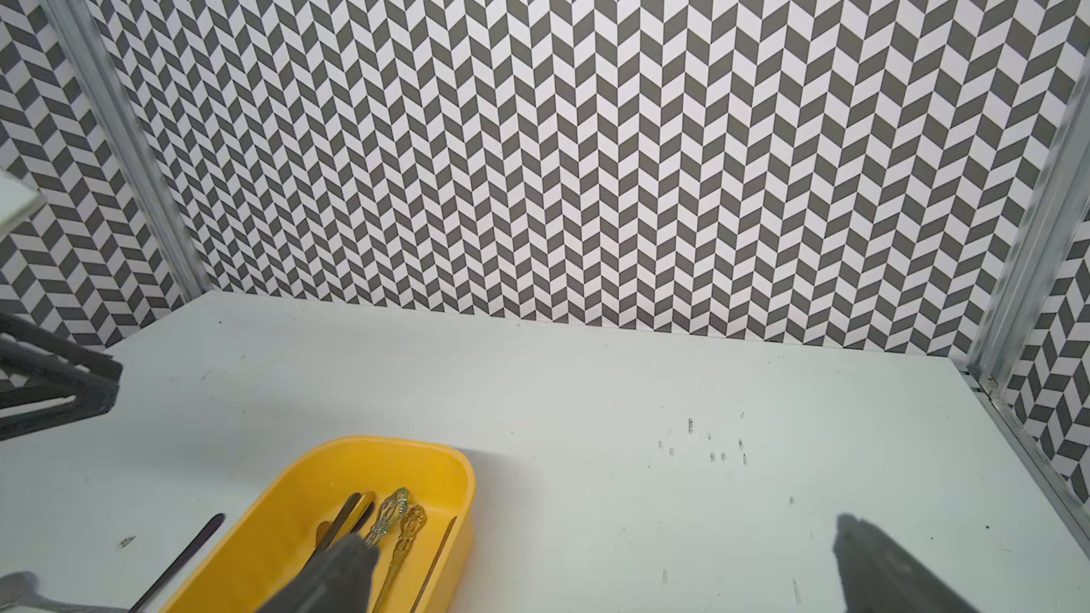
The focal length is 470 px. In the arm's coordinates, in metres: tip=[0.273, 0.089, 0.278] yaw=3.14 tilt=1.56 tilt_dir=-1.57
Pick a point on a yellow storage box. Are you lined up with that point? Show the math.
Yellow storage box: at (297, 513)
Where the gripper would land if it went straight down: below the picture
Offset right in the picture ≈ -0.235 m
Offset up in the picture ≈ 0.204 m
Picture right, in the arm's axes = (cos(yaw), sin(yaw)) = (cos(3.14), sin(3.14)) = (-1.000, 0.002)
Picture up, in the arm's axes = (-sin(yaw), cos(yaw)) = (-0.002, -1.000)
Move = offset right · picture right + offset up · picture up = -0.235 · (-1.000, 0.002) + 0.204 · (-0.002, -1.000) = (0.235, -0.204) m
New position = tip + move = (0.273, 0.089) + (0.235, -0.204) = (0.508, -0.115) m
Distance to move = √(0.235² + (-0.204)²) = 0.311 m
Lined up (within 0.02 m)? 0.311 ≥ 0.02, so no
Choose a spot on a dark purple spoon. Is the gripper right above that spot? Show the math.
Dark purple spoon: at (156, 585)
Where the gripper would land if it went straight down: below the picture
Offset right in the picture ≈ -0.323 m
Offset up in the picture ≈ 0.155 m
Picture right, in the arm's axes = (cos(yaw), sin(yaw)) = (cos(3.14), sin(3.14)) = (-1.000, 0.002)
Picture up, in the arm's axes = (-sin(yaw), cos(yaw)) = (-0.002, -1.000)
Move = offset right · picture right + offset up · picture up = -0.323 · (-1.000, 0.002) + 0.155 · (-0.002, -1.000) = (0.323, -0.156) m
New position = tip + move = (0.273, 0.089) + (0.323, -0.156) = (0.596, -0.067) m
Distance to move = √(0.323² + (-0.156)²) = 0.359 m
Lined up (within 0.02 m)? 0.359 ≥ 0.02, so no
